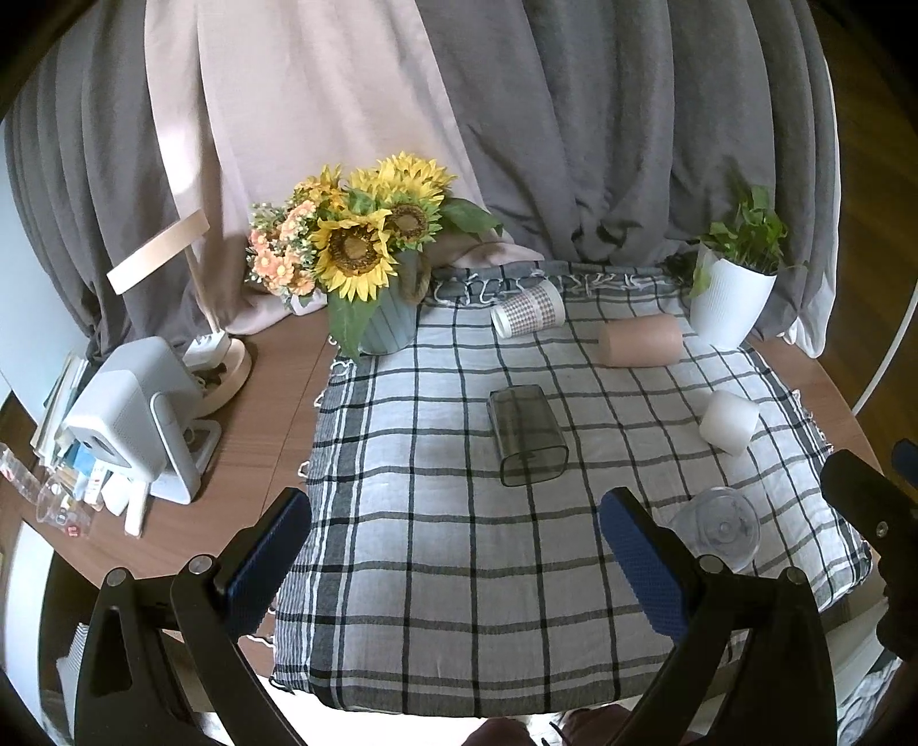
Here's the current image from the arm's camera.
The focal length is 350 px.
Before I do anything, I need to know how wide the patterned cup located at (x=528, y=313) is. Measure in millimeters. 65 mm
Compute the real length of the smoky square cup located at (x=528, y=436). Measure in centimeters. 10.3 cm
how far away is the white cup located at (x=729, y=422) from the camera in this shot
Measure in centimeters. 30.4 cm
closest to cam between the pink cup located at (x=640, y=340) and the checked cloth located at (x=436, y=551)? the checked cloth
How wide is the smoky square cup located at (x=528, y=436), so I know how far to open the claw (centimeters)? 6.4 cm
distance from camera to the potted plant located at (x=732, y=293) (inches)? 15.0 in
